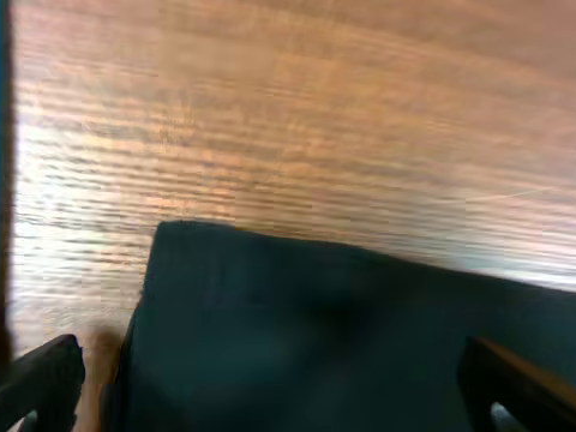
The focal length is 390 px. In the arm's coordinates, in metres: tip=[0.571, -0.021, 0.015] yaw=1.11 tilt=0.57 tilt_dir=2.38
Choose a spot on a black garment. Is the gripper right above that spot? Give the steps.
Black garment: pixel (299, 335)
Spot straight below the gripper: (257, 336)
Offset right in the image ≈ 0.013 m
Offset up in the image ≈ 0.000 m
Image right, in the arm's axes = (cos(yaw), sin(yaw)) = (cos(1.11), sin(1.11)) = (0.445, 0.896)
Image up, in the arm's axes = (-sin(yaw), cos(yaw)) = (-0.896, 0.445)
Move = offset right × image right + offset up × image up = 0.013 × (0.445, 0.896) + 0.000 × (-0.896, 0.445) = (0.006, 0.012) m
Target = tip + move = (0.571, -0.021) + (0.006, 0.012) = (0.577, -0.009) m
Length of the move = √(0.006² + 0.012²) = 0.013 m
Lined up (within 0.02 m)? 0.013 < 0.02, so yes
